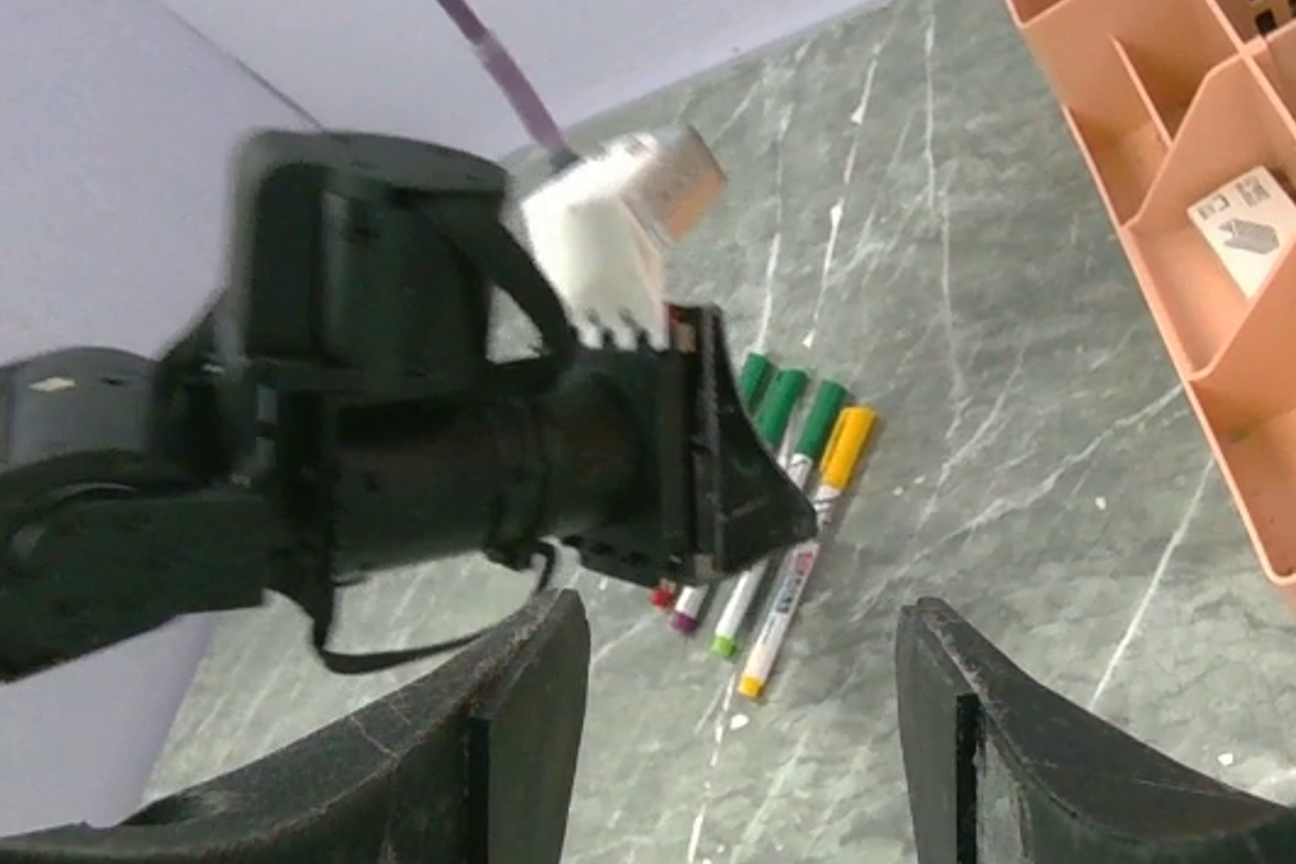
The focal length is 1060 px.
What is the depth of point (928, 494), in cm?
45.8
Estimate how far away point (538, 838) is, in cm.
12.0
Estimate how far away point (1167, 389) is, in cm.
41.3
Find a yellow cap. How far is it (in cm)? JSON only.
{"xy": [853, 423], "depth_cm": 48.7}
